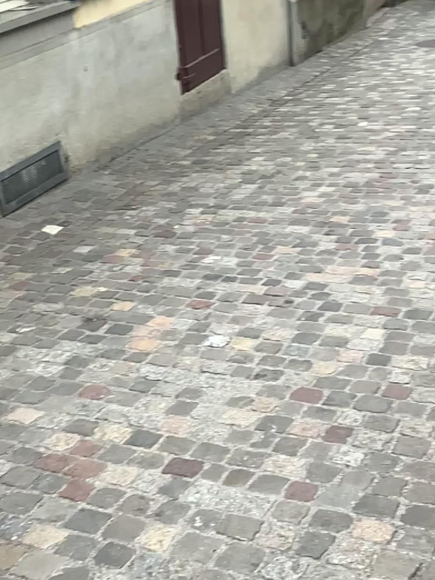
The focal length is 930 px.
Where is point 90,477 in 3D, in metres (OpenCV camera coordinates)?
(-0.34, 0.51, 2.49)

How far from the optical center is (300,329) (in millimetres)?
3306

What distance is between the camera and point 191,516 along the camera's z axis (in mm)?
2295

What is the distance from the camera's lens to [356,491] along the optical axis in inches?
92.6

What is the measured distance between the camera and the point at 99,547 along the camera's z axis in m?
2.20

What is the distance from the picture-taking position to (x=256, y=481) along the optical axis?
242 centimetres

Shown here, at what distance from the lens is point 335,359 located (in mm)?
3055

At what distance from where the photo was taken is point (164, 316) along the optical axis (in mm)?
3500

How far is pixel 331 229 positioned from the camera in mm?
4372

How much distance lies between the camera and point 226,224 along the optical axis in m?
4.53
